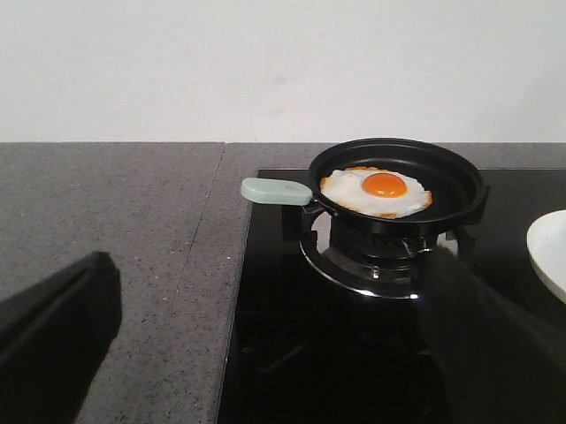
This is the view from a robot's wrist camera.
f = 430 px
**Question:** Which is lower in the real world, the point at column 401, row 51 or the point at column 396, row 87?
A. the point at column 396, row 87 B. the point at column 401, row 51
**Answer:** A

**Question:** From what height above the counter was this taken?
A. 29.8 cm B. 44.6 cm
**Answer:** A

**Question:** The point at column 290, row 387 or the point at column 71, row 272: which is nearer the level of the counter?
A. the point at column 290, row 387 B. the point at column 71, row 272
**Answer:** A

